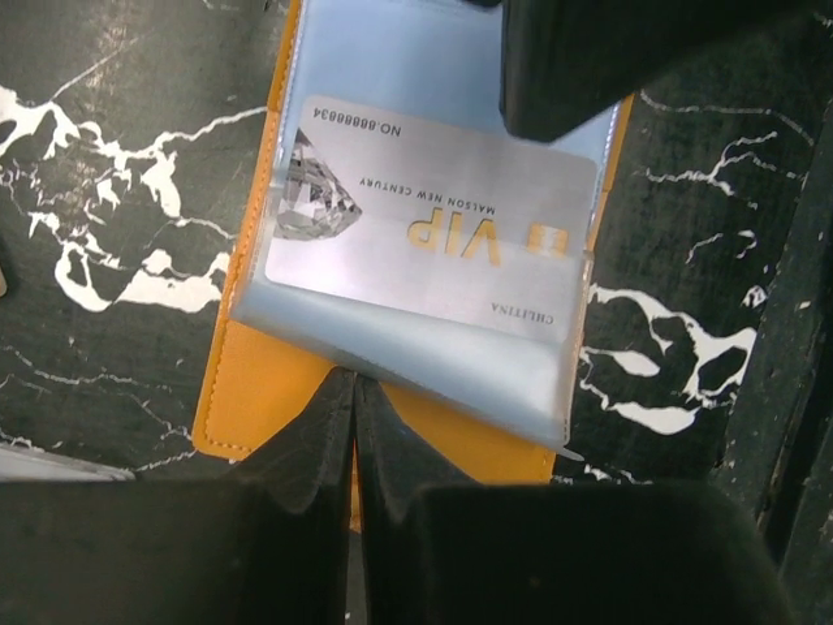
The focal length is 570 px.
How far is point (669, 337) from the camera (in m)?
0.175
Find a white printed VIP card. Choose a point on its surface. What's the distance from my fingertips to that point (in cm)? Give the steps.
Where the fingertips would meet: pixel (351, 384), depth ≈ 14.9 cm
White printed VIP card: pixel (434, 214), depth ≈ 15.1 cm
Forward = object depth − fingertip depth = 15.1 − 14.9 = 0.2 cm
Right of the fingertips ≈ 2.2 cm
Down from the fingertips ≈ -4.5 cm
Distance = √(forward² + right² + down²) = √(0.2² + 2.2² + (-4.5)²) = 5.0 cm
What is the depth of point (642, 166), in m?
0.171
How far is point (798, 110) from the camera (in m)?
0.170
